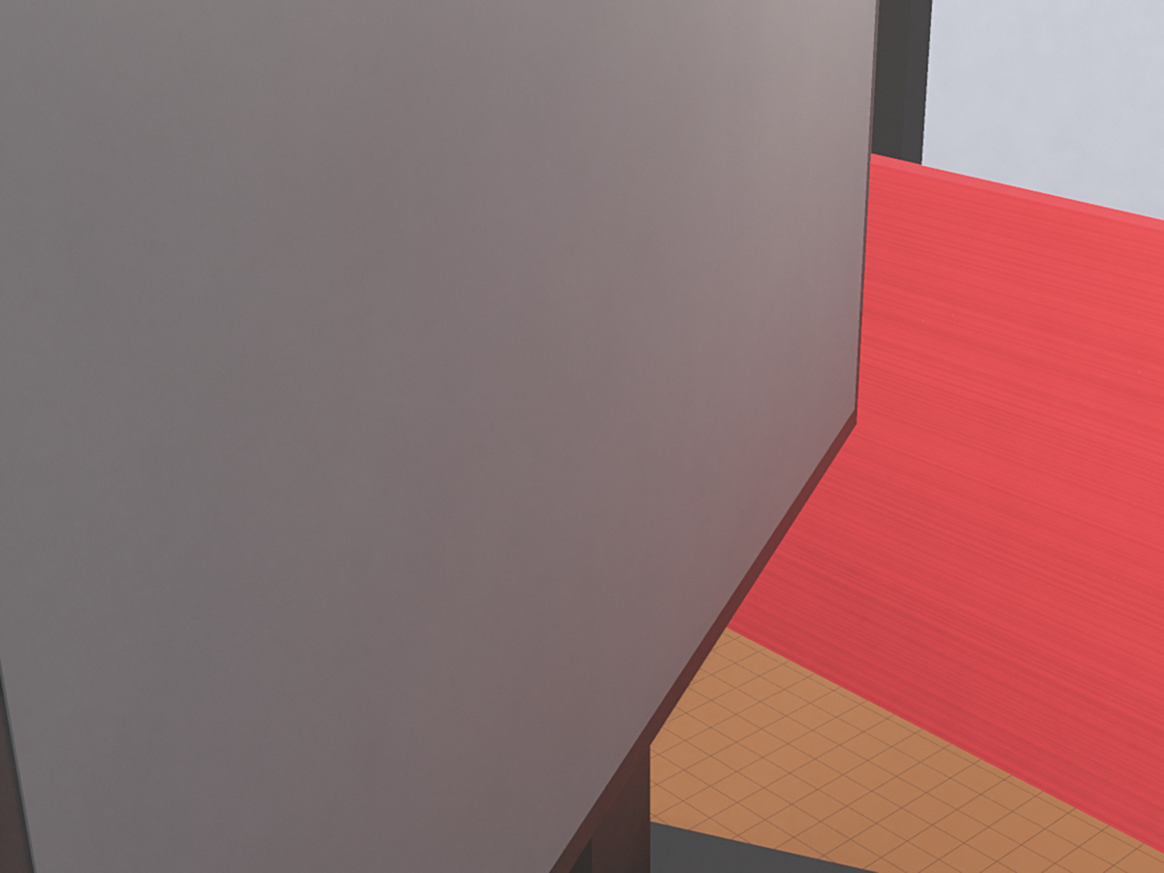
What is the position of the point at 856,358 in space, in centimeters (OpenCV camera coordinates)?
(12.3, -3.5, 77.0)

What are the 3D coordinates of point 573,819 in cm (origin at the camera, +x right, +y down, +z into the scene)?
(-0.2, 10.9, 49.0)

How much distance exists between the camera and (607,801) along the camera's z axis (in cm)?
51.9

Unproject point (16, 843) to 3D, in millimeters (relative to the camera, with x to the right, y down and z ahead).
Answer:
(-84, 60, 254)

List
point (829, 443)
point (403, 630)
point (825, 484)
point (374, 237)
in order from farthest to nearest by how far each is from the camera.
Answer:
point (825, 484), point (829, 443), point (403, 630), point (374, 237)

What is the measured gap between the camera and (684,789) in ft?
2.423

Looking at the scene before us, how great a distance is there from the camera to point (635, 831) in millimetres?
584

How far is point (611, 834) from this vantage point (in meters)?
0.559

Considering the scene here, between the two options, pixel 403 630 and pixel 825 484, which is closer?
pixel 403 630

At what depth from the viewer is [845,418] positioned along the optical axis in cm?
76.6

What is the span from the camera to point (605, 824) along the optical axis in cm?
55.1

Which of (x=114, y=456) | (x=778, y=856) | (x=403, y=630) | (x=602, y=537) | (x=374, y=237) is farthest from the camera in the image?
(x=778, y=856)

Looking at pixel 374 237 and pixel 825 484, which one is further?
pixel 825 484

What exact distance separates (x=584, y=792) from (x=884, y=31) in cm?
250.9

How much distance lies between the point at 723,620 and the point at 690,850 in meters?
0.119

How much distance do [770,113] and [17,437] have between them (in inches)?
15.24

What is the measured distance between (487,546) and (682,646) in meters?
0.181

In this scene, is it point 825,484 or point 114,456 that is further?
point 825,484

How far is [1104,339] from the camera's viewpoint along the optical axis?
3.480ft

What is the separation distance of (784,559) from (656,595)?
81.8 centimetres

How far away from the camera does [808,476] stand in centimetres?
71.3

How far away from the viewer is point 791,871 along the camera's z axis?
0.670 m

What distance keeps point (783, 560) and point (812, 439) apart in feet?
2.106
